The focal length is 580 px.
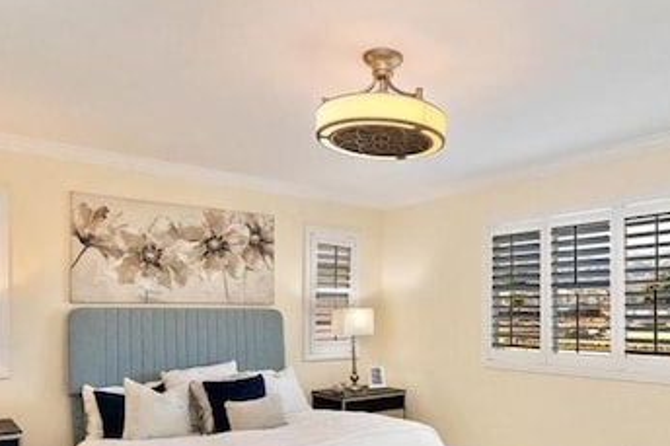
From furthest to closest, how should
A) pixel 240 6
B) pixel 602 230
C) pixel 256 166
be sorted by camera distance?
pixel 256 166 > pixel 602 230 > pixel 240 6

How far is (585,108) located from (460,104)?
72 cm

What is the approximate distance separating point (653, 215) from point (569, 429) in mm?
1672

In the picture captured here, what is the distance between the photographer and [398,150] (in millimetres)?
2744

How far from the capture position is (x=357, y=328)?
537 centimetres

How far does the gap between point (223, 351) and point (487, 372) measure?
219 cm

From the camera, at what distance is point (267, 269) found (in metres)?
5.24

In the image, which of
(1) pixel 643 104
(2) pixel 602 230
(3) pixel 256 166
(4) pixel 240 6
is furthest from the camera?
(3) pixel 256 166

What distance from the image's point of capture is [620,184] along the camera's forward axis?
3891mm

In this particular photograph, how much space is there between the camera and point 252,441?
331 cm

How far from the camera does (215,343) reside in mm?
4784

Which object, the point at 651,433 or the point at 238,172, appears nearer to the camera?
the point at 651,433

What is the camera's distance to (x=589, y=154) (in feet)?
13.3

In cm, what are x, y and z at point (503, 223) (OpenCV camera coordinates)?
(142, 0, 476)

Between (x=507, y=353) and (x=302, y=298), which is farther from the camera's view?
(x=302, y=298)

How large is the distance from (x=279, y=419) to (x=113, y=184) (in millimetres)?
2192

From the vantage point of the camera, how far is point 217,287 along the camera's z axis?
196 inches

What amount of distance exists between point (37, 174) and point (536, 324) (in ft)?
12.3

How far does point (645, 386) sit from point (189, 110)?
11.0 ft

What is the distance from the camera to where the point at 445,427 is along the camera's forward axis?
5.07 m

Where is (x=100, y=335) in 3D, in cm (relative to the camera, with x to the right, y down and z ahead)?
(-162, 82, 438)

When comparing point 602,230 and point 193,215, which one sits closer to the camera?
point 602,230

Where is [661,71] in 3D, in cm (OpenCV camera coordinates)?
(158, -74, 271)
